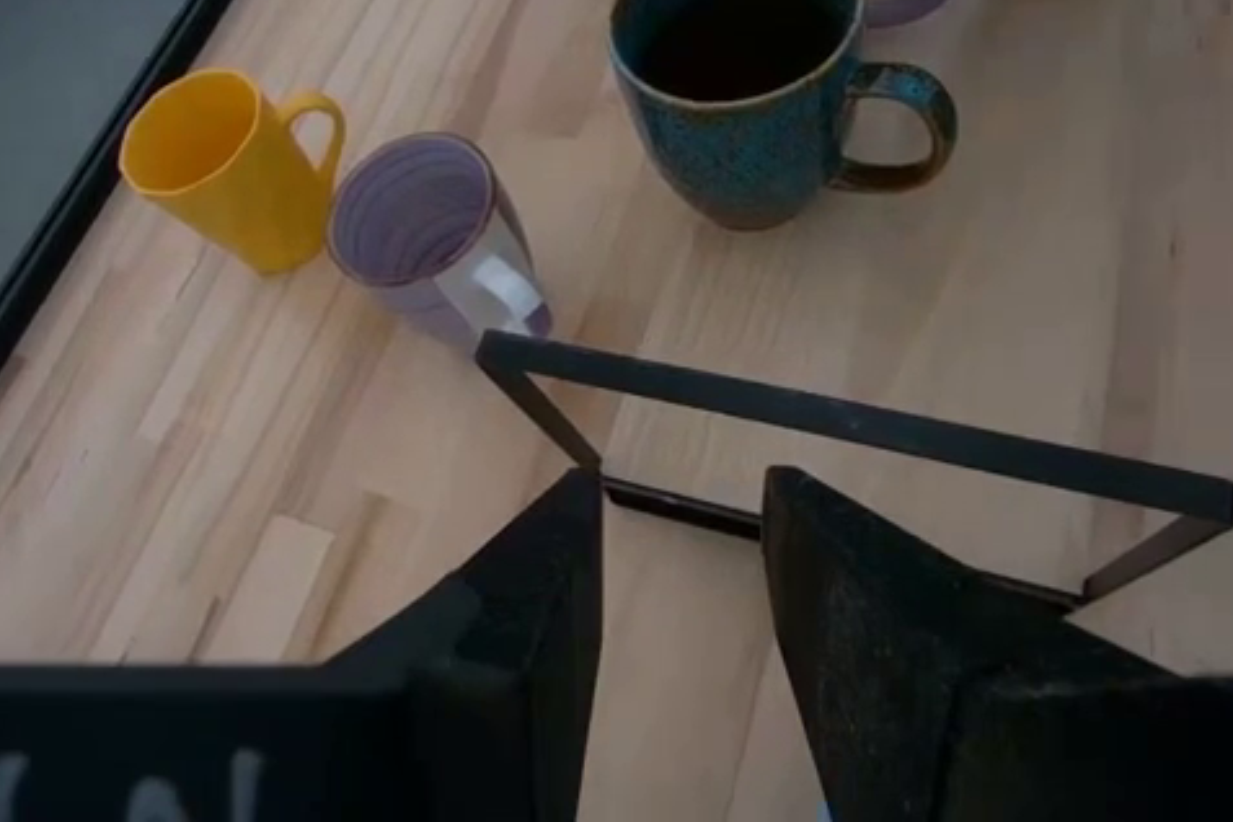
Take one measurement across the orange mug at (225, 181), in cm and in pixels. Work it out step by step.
Actual span ≈ 9.4 cm
Edges: (210, 239), (252, 79)
Apparent span = √((252 − 210)² + (239 − 79)²) = 165 px
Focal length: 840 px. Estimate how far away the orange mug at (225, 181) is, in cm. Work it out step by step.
Depth = focal length × actual span / apparent span = 840 × 9.4 / 165 = 47.9 cm
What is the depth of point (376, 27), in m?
0.609
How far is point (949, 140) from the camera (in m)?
0.315
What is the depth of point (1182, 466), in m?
0.367
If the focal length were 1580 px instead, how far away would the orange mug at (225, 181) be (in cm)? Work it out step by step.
Depth = focal length × actual span / apparent span = 1580 × 9.4 / 165 = 90.0 cm
